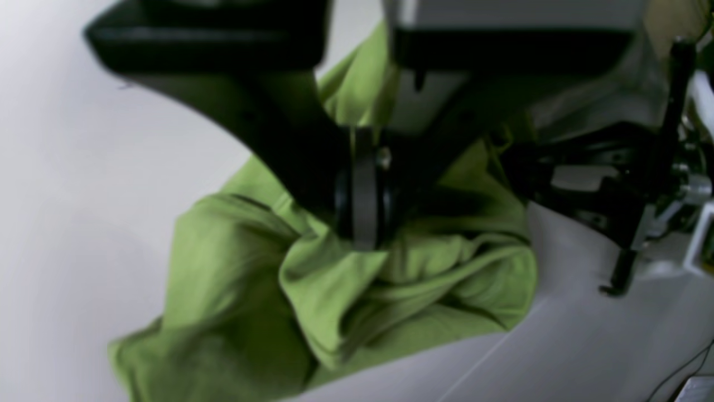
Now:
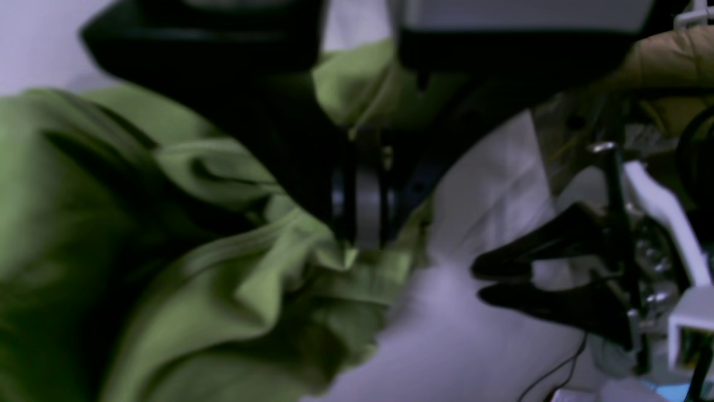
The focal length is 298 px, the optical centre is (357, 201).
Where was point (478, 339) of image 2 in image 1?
[618, 334]
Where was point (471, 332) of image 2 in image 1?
[610, 328]
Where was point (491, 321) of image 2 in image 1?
[632, 317]
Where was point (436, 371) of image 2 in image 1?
[571, 361]
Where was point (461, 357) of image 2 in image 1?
[598, 350]
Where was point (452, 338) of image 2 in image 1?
[590, 333]
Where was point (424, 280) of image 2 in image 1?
[562, 280]
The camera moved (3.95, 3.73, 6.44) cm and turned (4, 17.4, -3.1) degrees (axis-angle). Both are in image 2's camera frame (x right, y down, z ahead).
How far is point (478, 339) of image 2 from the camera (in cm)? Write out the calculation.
Same point in image 1: (618, 334)
Lens distortion: small
Without the rotation = (618, 334) rotated by (-4, -17.4, 3.1) degrees = (487, 343)
Parallax in x = 487 - 478 = 9 px, too small to triangulate
Depth by eye: about 38.3 cm
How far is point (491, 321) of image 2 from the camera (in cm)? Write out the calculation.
Same point in image 1: (632, 317)
Lens distortion: small
Without the rotation = (632, 317) rotated by (-4, -17.4, 3.1) degrees = (497, 327)
Parallax in x = 497 - 491 = 6 px, too small to triangulate
Depth by eye: about 38.4 cm
